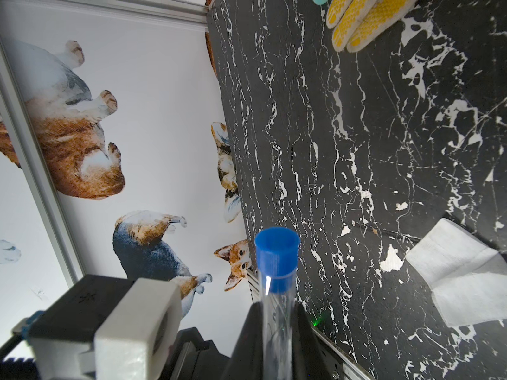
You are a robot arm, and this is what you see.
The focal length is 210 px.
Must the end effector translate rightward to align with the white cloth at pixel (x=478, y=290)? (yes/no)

Yes

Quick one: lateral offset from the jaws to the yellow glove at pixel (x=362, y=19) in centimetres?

8.5 cm right, more or less.

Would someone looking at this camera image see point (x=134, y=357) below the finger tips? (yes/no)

Yes.

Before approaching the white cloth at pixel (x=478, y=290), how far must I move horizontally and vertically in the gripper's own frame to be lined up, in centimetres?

It's 18.0 cm right and 7.4 cm down in the gripper's frame.

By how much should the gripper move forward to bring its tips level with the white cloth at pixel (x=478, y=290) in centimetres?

Roughly 7.5 cm.

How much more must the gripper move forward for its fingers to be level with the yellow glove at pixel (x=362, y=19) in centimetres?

I'd say 21.7 cm.

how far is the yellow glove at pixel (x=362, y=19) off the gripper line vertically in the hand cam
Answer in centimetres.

Should be 14.1 cm up.

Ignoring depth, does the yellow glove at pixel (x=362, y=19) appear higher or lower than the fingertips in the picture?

The yellow glove at pixel (x=362, y=19) is higher in the picture.

